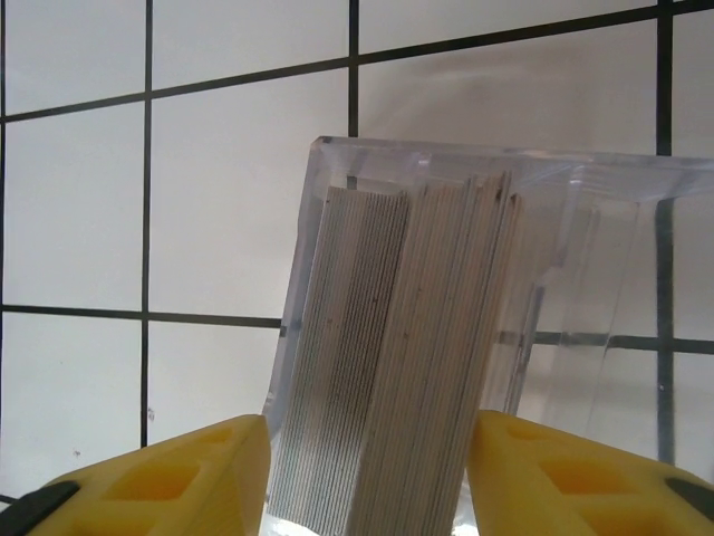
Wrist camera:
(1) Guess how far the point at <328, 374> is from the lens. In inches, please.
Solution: 4.0 in
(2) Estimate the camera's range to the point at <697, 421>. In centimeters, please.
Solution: 12.8 cm
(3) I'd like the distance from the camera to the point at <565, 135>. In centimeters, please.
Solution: 14.0 cm
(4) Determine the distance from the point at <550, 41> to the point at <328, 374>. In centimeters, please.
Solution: 12.7 cm
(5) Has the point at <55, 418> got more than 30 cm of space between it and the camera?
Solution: no
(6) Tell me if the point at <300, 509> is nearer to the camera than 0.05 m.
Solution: no
